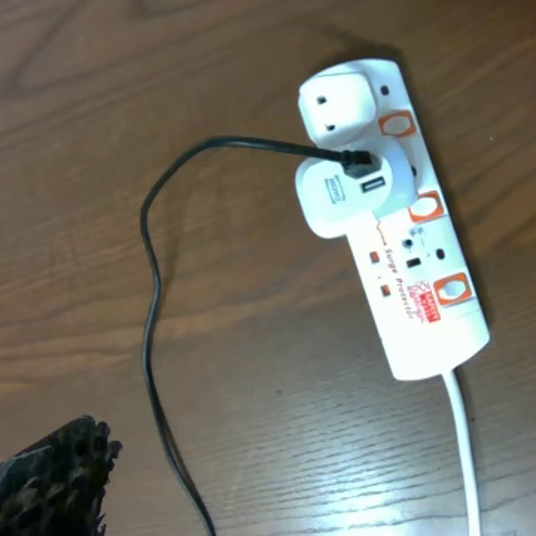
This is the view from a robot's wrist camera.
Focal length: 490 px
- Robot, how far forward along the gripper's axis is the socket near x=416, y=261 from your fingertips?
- Roughly 203 mm ahead of the tips.
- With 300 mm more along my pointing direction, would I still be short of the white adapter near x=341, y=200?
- no
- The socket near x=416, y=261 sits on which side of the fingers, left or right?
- Looks like right.
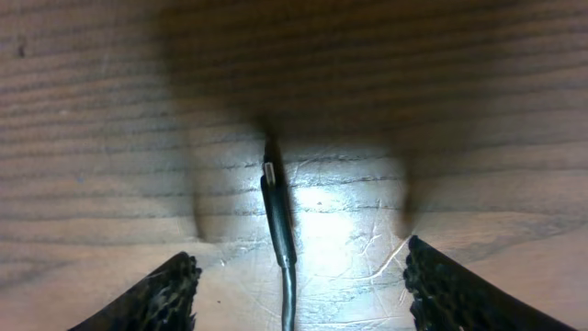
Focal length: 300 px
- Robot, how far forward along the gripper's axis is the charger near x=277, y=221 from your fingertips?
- Roughly 8 mm ahead of the tips.
